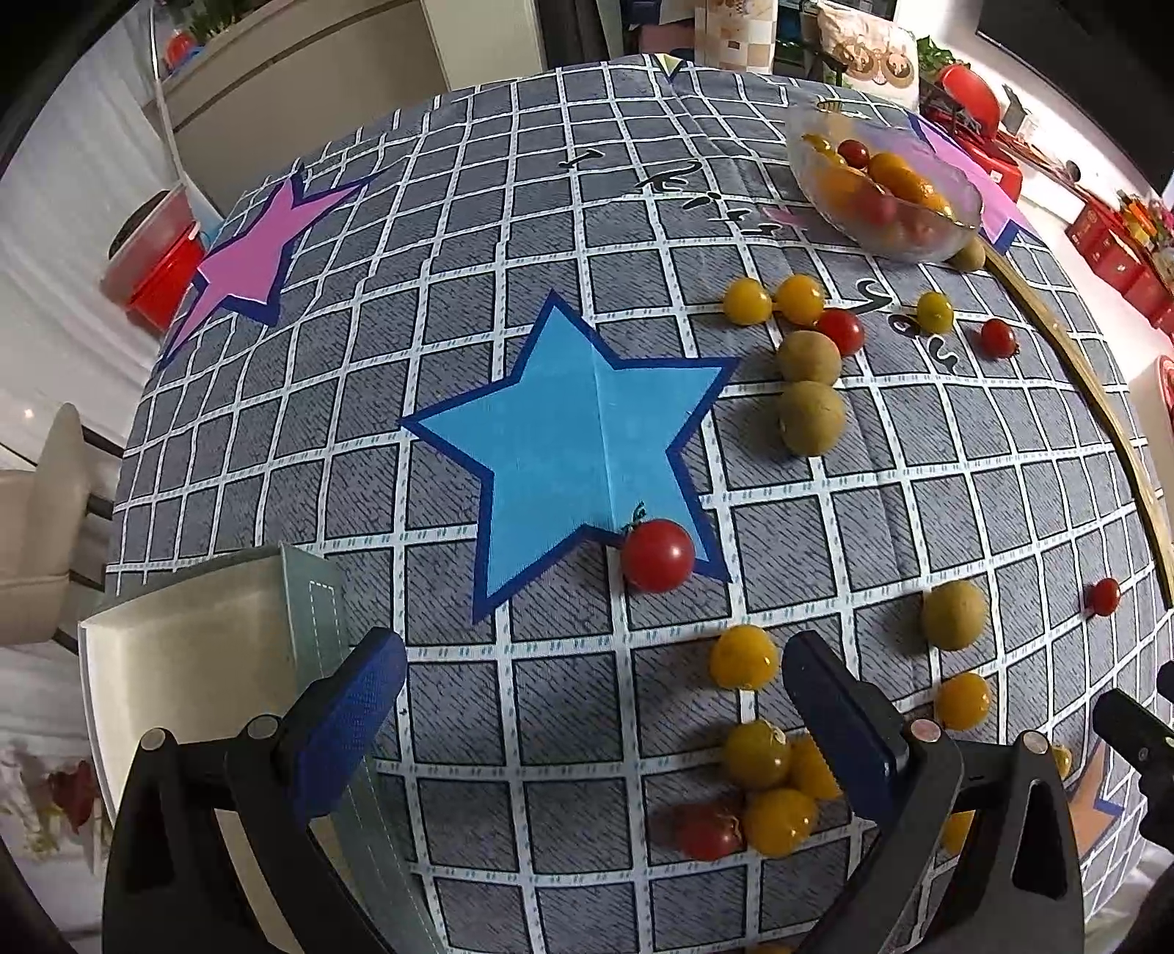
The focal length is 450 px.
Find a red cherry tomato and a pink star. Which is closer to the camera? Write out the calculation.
Red cherry tomato: at (658, 558), depth ≈ 13.1 cm
Pink star: at (242, 276), depth ≈ 23.5 cm
Comparison: 13.1 < 23.5
Closer to the camera: red cherry tomato
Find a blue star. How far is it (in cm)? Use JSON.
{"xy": [577, 439], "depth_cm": 16.5}
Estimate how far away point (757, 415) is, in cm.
16.1
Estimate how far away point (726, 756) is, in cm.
11.7
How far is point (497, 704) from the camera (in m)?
0.137
